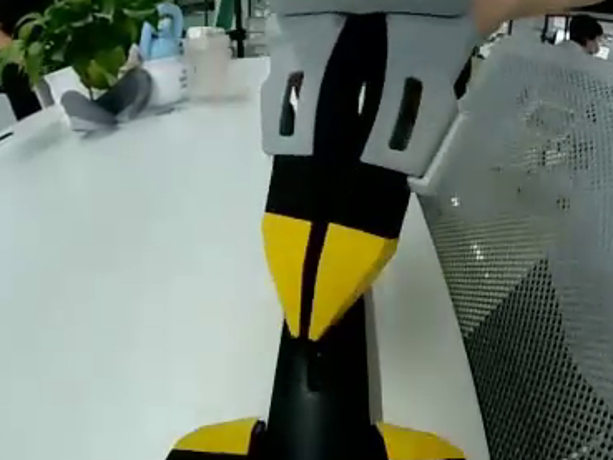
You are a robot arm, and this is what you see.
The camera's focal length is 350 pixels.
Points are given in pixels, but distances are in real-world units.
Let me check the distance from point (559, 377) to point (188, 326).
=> 0.20 metres
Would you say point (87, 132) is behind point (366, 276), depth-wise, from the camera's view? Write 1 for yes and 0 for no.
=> 1
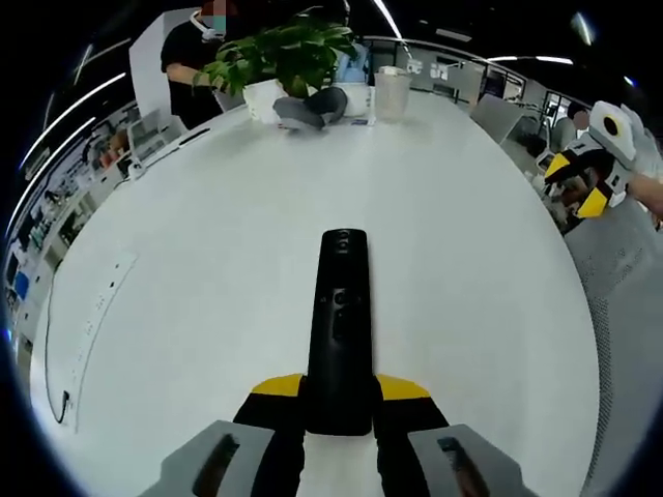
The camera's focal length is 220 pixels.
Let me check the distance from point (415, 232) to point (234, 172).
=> 0.28 metres
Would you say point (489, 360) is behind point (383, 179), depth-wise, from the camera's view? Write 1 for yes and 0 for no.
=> 0
